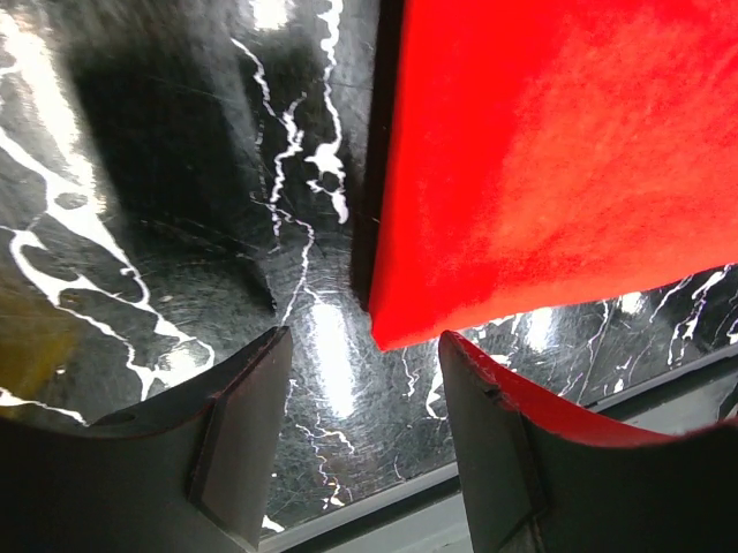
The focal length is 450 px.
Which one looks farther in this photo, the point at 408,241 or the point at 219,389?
the point at 408,241

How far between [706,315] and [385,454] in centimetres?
21.8

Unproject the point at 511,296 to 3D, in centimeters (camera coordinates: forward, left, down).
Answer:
(16.7, -5.2, 0.6)

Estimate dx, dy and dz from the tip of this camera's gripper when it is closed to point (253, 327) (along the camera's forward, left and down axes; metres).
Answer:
(0.005, 0.038, -0.003)

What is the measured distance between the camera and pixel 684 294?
0.253m

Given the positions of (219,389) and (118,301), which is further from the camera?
(118,301)

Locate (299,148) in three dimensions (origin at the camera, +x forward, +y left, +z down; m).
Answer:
(0.125, 0.020, -0.037)

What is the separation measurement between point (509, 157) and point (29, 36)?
4.73 inches

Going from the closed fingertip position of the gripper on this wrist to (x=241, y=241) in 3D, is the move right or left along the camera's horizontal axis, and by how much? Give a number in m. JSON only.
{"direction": "left", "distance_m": 0.037}

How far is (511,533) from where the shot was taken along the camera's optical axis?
0.253 ft

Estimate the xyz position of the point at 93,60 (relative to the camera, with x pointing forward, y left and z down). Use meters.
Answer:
(0.097, 0.060, -0.048)

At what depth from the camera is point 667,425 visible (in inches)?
14.15

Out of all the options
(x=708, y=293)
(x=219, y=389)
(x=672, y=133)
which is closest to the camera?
(x=219, y=389)

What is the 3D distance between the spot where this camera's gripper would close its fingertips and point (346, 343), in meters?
0.028

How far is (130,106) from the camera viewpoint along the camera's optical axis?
10.4 centimetres

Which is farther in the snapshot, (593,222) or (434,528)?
(434,528)

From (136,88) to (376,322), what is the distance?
0.327ft

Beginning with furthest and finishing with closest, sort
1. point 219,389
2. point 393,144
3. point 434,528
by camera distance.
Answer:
point 434,528, point 393,144, point 219,389

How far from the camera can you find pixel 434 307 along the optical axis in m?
0.159

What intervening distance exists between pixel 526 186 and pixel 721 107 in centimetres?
7.4

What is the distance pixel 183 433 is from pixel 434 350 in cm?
14.2

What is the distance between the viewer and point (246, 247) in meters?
0.136

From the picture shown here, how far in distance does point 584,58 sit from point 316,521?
0.246 meters

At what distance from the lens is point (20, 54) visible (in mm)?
92

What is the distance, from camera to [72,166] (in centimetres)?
10.7

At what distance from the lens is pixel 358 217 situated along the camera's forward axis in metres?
0.145

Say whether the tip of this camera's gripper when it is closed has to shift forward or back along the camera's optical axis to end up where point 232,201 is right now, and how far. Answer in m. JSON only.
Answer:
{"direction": "back", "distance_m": 0.023}
